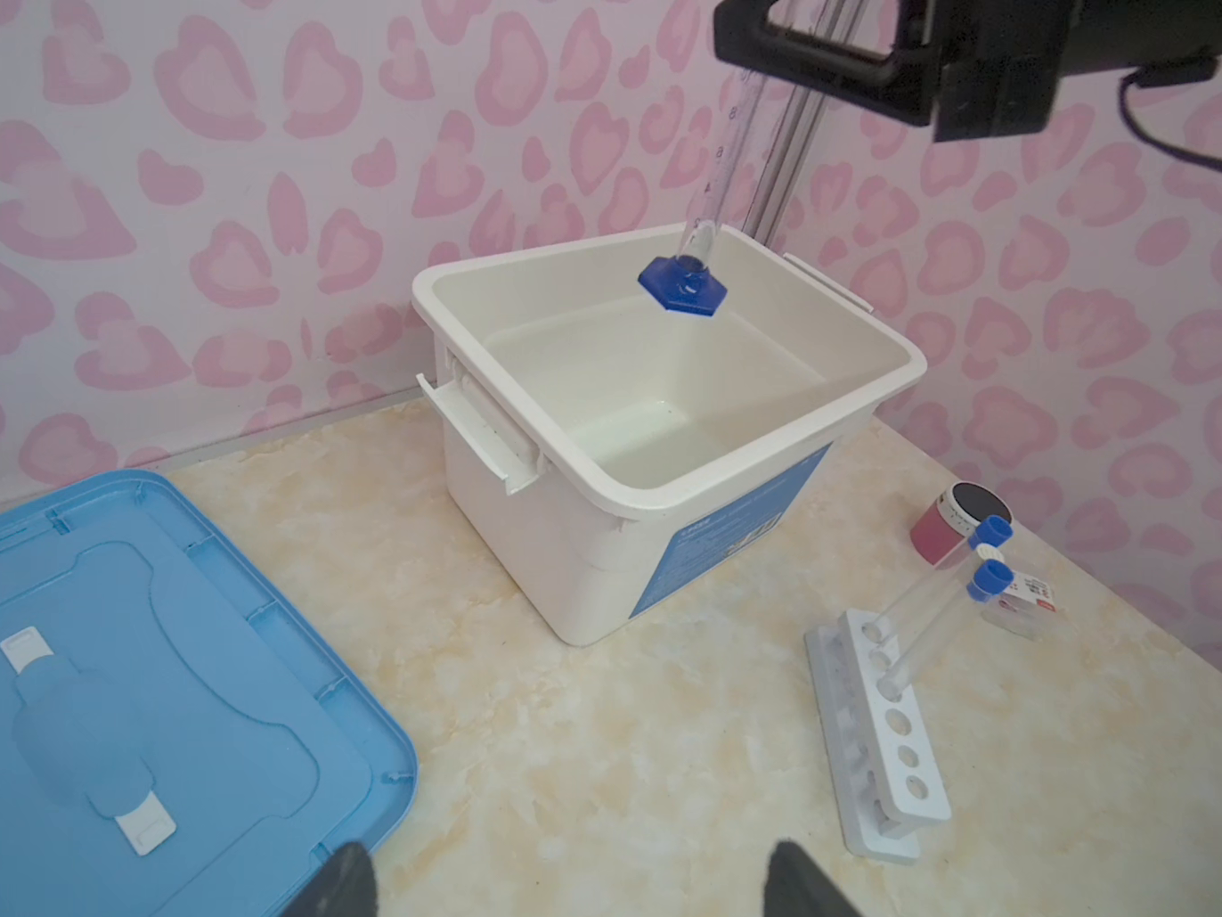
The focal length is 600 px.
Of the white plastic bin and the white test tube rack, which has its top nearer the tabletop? white test tube rack
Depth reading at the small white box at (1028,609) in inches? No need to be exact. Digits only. 20
